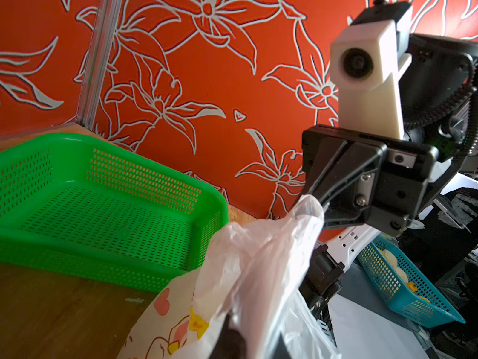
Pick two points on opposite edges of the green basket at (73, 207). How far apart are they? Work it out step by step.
True size ≈ 25.6 cm
Opposite edges: (78, 276), (105, 141)
Size in the image = √((105 − 78)² + (276 − 141)²) = 138 px
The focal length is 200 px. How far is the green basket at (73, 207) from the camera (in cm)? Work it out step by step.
Distance = focal length × true size / size in the image = 200 × 25.6 / 138 = 37.1 cm
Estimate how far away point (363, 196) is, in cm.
15.9
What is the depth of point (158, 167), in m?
0.473
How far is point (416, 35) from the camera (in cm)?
14.2
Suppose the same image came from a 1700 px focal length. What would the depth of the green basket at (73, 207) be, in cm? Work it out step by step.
Distance = focal length × true size / size in the image = 1700 × 25.6 / 138 = 315.4 cm
